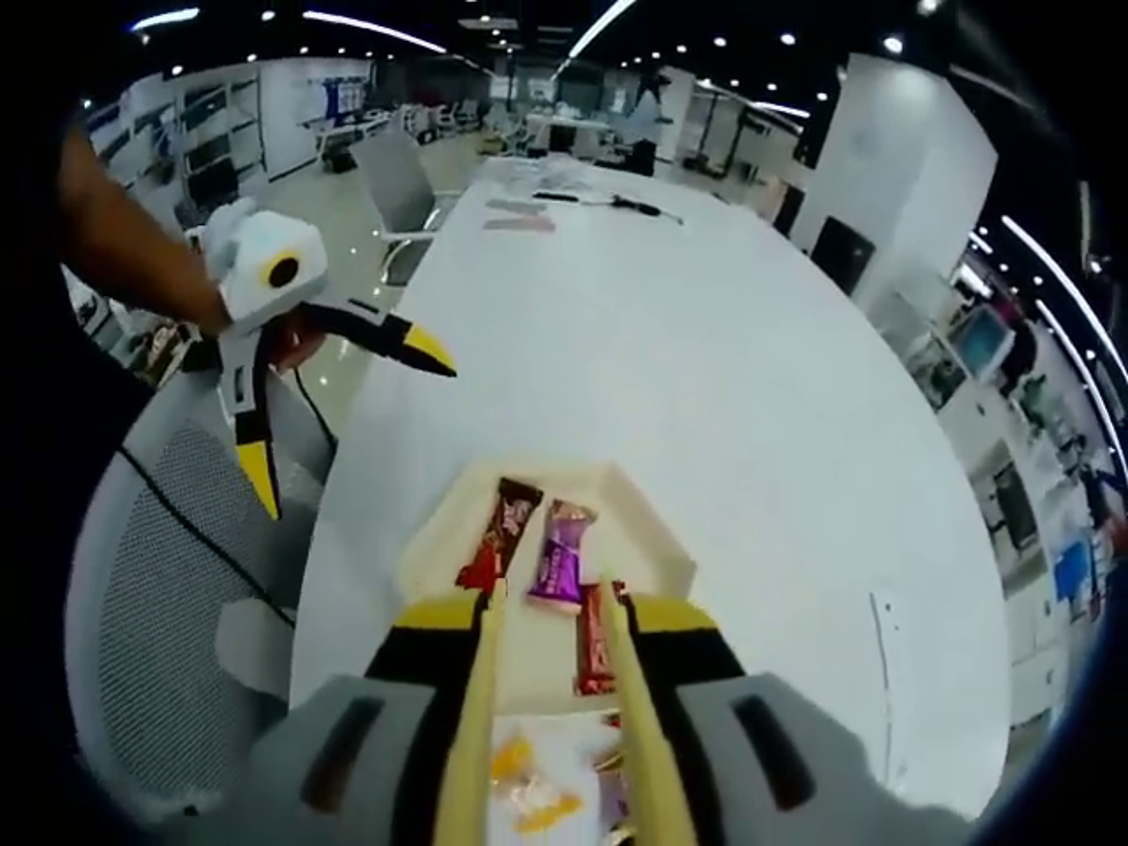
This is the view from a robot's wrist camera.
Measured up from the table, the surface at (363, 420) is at 0.0 cm.
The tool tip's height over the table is 15.0 cm.
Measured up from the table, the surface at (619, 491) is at 2.3 cm.
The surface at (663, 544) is 2.5 cm above the table.
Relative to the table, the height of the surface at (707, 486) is 0.0 cm.
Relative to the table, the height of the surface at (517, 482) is 2.0 cm.
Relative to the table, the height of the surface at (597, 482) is 1.6 cm.
